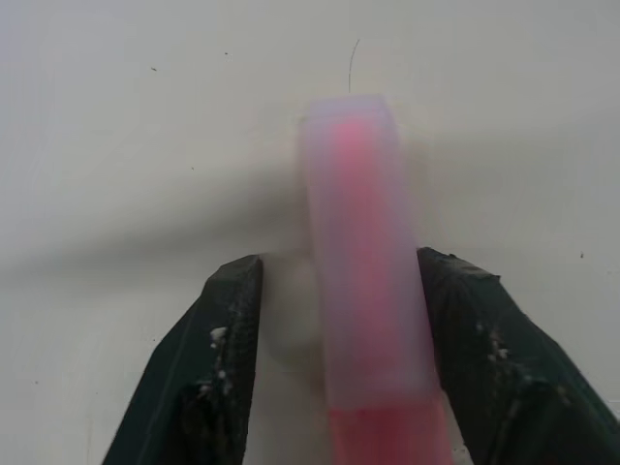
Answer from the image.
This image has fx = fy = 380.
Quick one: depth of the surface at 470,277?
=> The camera is 7.5 cm from the surface at 470,277.
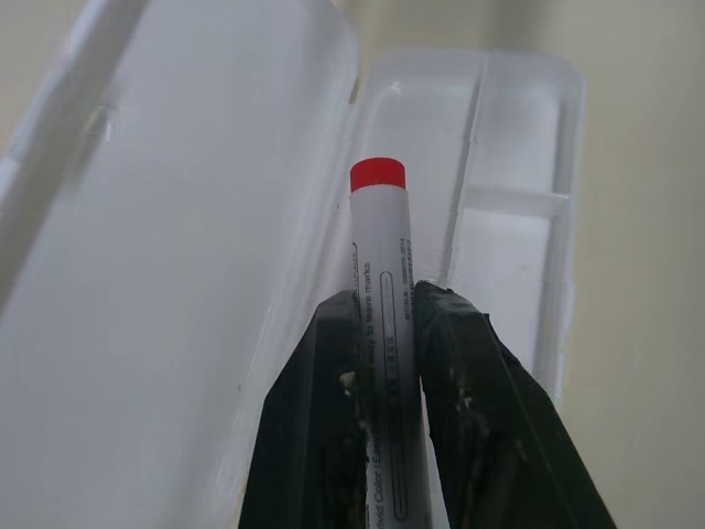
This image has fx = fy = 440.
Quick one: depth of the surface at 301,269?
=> The camera is 15.8 cm from the surface at 301,269.
